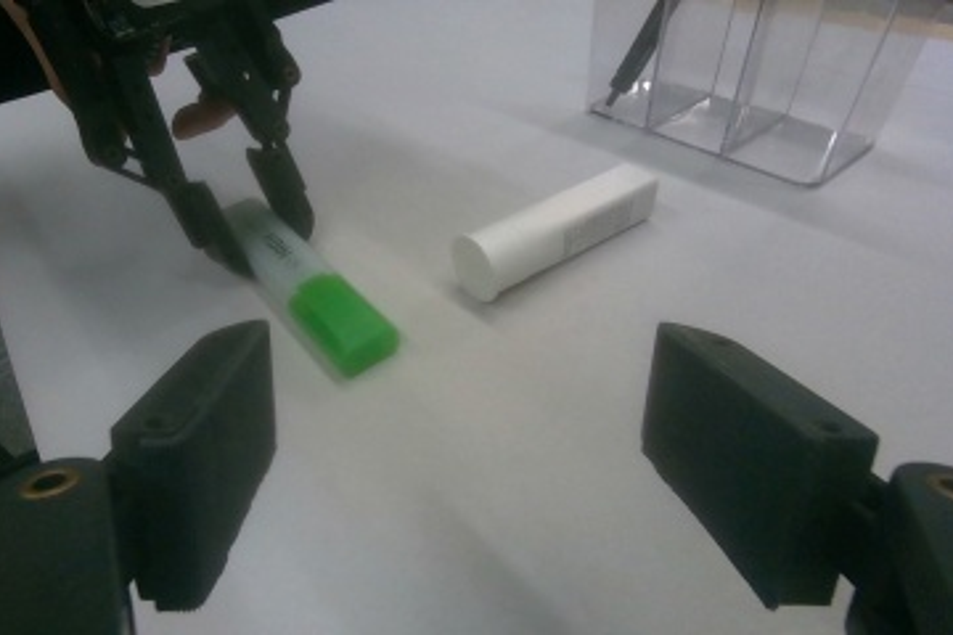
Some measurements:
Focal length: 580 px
In this picture, how far from the camera is the white cylindrical tube (centimetres)? No need to be exact. Use a full sentence.
In this image, the depth of the white cylindrical tube is roughly 22 centimetres.

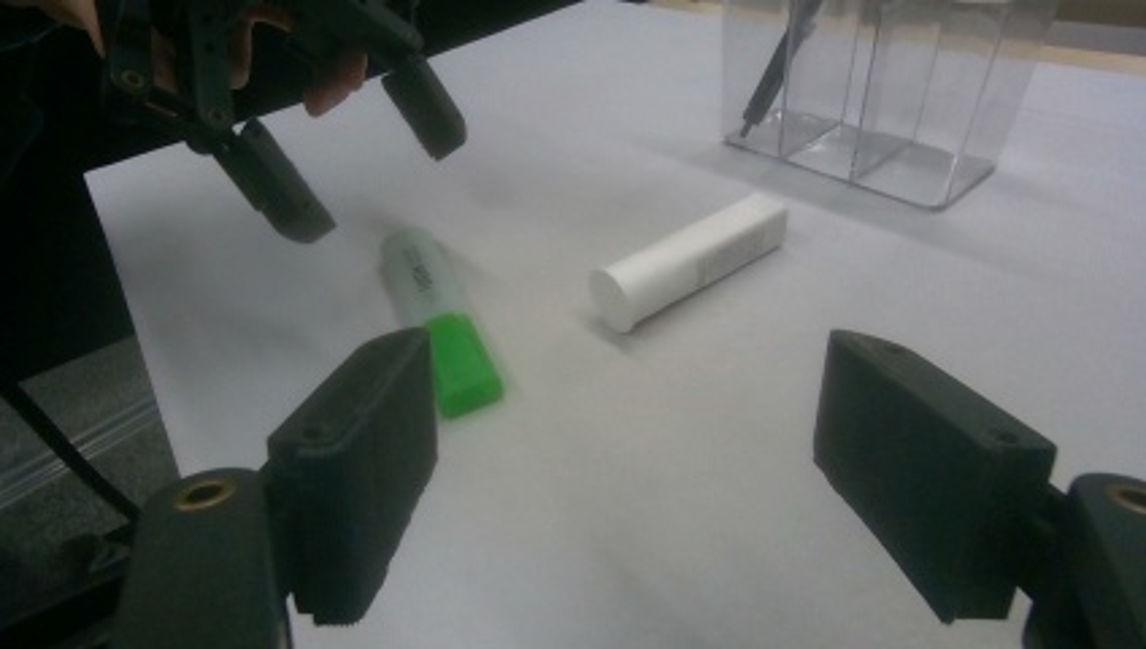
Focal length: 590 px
In this picture, how far from the camera is the white cylinder (centimetres)? No need to be exact. Use a full sentence.
In this image, the depth of the white cylinder is roughly 23 centimetres.

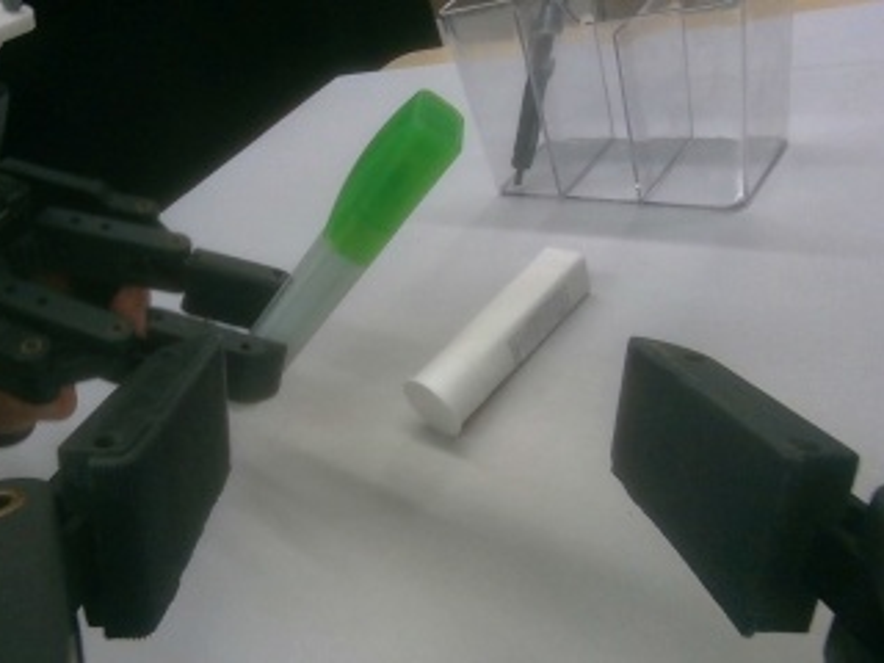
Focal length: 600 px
In this picture, how far from the camera is the highlighter (centimetres)? No need to be exact. Use a full sentence.
In this image, the depth of the highlighter is roughly 14 centimetres.

